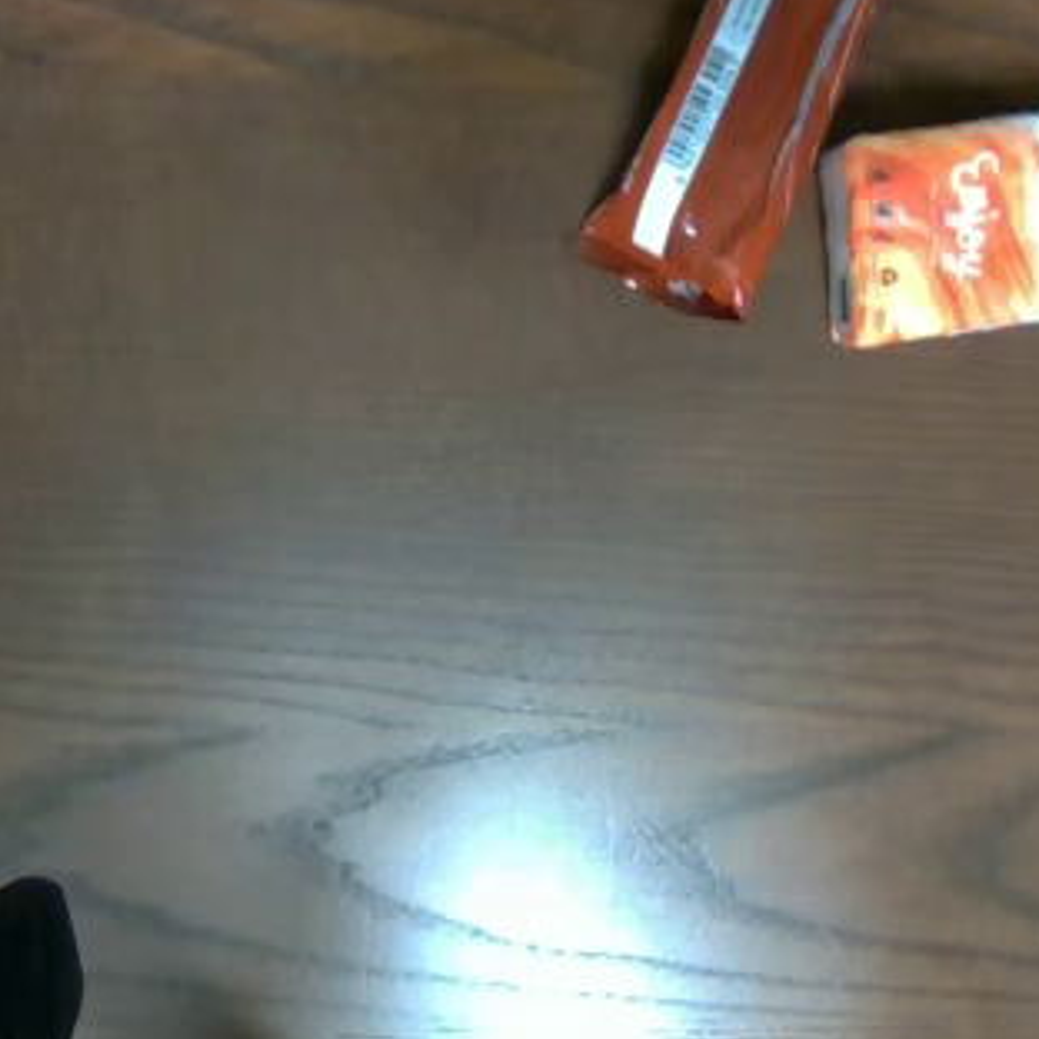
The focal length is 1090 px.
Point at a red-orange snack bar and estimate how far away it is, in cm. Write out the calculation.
Pixel: (687, 224)
Opposite edges: (676, 85), (818, 151)
Apparent size = sqrt((818 - 676)^2 + (151 - 85)^2) = 157 px
Real size ≈ 4.0 cm
Distance = focal length * real size / apparent size = 1090 * 4.0 / 157 = 27.8 cm
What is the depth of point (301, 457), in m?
0.305
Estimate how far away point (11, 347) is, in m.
0.295
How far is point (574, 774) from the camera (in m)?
0.326
